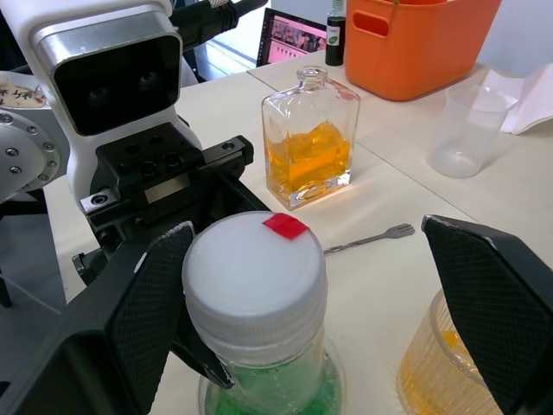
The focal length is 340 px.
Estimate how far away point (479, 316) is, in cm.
7.5
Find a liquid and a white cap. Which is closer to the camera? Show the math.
Liquid: at (308, 163), depth ≈ 36.8 cm
White cap: at (254, 283), depth ≈ 8.2 cm
Depths: 8.2 < 36.8
Answer: white cap
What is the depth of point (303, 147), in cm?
35.6
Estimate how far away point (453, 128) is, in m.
0.410
